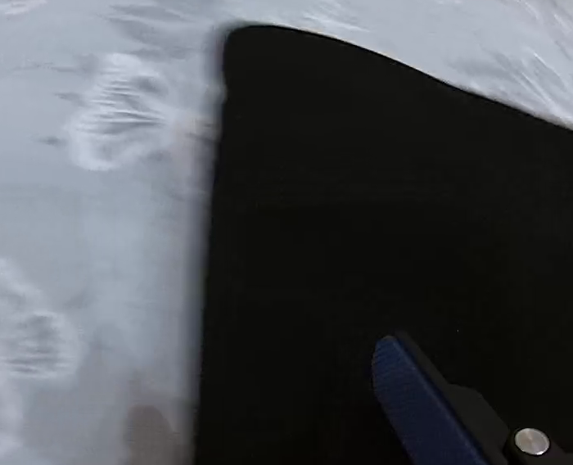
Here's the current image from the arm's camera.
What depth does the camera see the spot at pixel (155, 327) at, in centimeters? 18.9 centimeters
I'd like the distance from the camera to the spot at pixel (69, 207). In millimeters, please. 211 millimeters
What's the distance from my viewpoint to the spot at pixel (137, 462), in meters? 0.159 meters
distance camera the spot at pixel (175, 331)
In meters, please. 0.190 meters
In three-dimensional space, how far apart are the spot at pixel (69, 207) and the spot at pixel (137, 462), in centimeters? 11.7 centimeters
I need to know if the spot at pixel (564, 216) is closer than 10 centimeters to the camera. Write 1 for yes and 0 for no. 0
